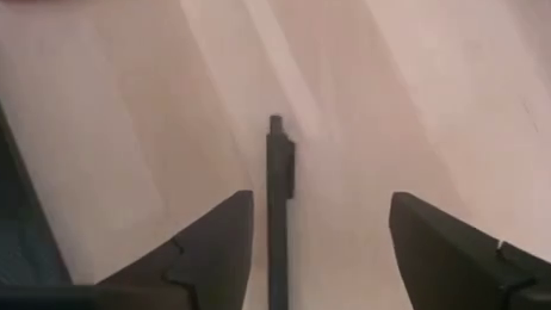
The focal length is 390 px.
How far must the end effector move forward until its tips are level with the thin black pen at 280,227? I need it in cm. 7.3 centimeters
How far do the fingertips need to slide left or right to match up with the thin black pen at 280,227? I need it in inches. left: 0.5 inches
